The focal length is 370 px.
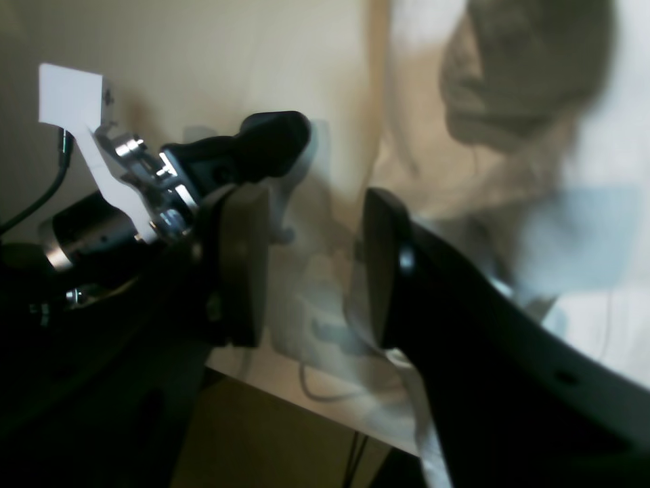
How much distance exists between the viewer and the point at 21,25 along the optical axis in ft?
1.323

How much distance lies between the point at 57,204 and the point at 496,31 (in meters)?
0.491

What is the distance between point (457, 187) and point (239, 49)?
0.607ft

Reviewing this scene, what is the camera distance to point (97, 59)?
0.348 m

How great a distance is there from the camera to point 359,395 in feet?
0.909

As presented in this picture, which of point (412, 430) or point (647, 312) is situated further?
point (412, 430)

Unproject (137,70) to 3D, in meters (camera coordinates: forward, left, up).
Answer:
(0.323, 0.167, 0.154)

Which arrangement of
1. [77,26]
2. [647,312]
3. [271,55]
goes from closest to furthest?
1. [647,312]
2. [271,55]
3. [77,26]

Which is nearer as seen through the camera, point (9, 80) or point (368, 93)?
point (368, 93)

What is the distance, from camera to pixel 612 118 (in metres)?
0.162

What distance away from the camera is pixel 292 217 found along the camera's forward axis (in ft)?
0.890

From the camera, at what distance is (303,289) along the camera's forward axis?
0.919 ft

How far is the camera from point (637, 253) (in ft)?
0.570

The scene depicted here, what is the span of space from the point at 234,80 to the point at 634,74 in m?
0.233

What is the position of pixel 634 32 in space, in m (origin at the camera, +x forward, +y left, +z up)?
(0.154, -0.127, 0.086)

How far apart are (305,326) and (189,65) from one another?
0.226m

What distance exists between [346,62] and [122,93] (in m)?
0.233

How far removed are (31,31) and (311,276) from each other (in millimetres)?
427

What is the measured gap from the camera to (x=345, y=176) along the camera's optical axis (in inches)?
9.63

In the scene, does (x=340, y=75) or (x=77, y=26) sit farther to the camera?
(x=77, y=26)

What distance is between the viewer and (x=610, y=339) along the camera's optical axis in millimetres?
190

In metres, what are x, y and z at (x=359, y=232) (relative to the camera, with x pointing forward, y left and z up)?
(0.248, -0.022, 0.008)

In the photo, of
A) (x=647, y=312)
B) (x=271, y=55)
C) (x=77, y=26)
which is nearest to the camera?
(x=647, y=312)
